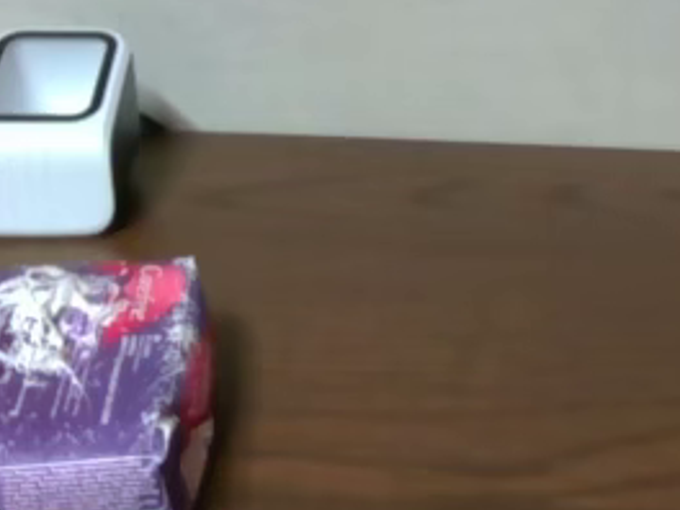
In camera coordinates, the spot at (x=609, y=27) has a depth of 0.559 metres.
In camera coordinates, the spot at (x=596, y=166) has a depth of 0.571 metres.
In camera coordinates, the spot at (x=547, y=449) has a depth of 0.335 metres.
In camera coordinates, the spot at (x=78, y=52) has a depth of 0.519 metres.
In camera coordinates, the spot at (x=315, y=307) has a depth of 0.429 metres.
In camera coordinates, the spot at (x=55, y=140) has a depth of 0.466 metres.
